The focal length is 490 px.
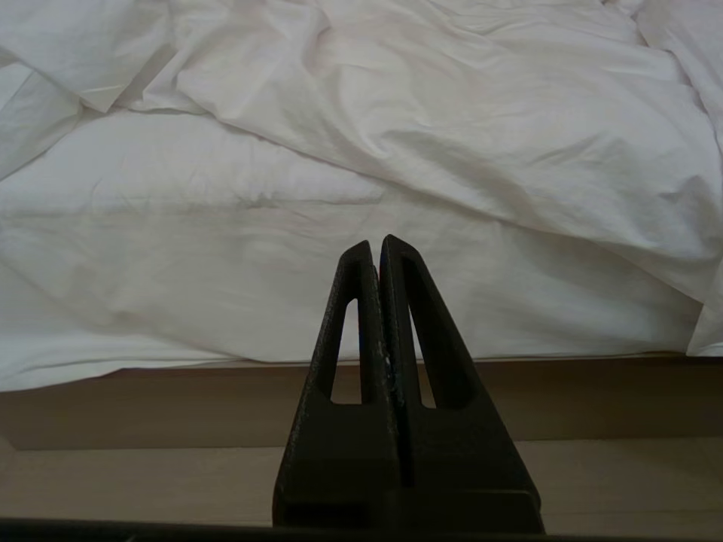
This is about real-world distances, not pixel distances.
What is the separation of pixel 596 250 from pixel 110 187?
0.510 meters

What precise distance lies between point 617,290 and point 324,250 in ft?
1.075

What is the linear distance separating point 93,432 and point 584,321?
76.8 cm

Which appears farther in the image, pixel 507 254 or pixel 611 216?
pixel 507 254

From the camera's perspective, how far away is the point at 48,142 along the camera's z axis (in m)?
0.508

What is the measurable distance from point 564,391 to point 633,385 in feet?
0.329

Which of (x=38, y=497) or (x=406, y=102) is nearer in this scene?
(x=406, y=102)

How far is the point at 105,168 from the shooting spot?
50.1 centimetres

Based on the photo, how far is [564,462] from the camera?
0.835 m

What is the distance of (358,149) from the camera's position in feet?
1.582

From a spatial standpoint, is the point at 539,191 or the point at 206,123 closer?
the point at 539,191

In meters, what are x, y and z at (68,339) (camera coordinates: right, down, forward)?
(-0.362, 0.085, 0.585)

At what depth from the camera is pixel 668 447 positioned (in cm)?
85.6

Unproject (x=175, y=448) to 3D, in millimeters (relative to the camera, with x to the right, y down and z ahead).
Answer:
(-322, 306, 826)

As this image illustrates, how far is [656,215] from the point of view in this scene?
469 mm

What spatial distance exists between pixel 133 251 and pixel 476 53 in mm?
449

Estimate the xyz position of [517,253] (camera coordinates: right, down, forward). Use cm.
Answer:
(16.3, -1.9, 53.0)

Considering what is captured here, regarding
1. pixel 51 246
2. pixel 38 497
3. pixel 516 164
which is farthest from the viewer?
pixel 38 497

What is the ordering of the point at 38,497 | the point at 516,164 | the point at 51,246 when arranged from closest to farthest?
the point at 516,164, the point at 51,246, the point at 38,497

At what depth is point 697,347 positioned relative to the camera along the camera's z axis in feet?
1.723

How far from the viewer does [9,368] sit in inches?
22.89

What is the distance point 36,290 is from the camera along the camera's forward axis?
548 mm

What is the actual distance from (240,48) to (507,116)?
1.021 ft
